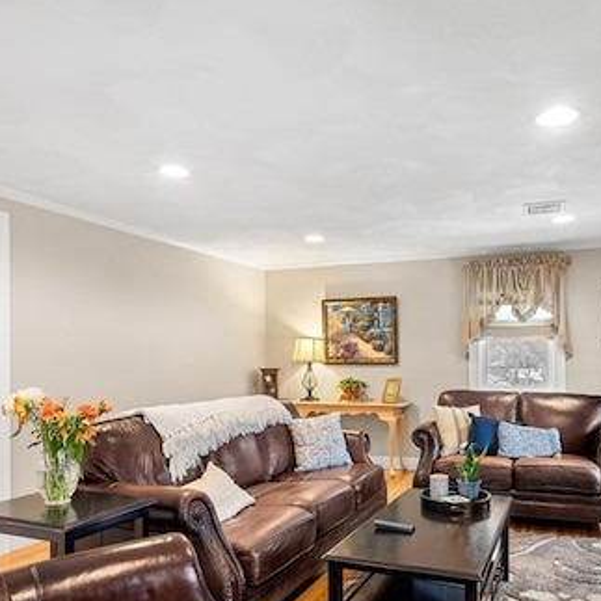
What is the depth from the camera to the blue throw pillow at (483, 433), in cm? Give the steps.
Edge pixels: (483, 415), (483, 455)
Real span parallel to the image plane: about 31.5 cm
Span in pixels = 455 - 415 = 40 px
Focal length: about 540 px
Depth = focal length * real span / span in pixels = 540 * 31.5 / 40 = 425.2 cm
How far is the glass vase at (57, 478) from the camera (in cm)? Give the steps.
Edge pixels: (60, 451), (59, 506)
Real span parallel to the image plane: about 23.1 cm
Span in pixels = sqrt((60 - 59)^2 + (506 - 451)^2) = 55 px
Depth = focal length * real span / span in pixels = 540 * 23.1 / 55 = 226.8 cm
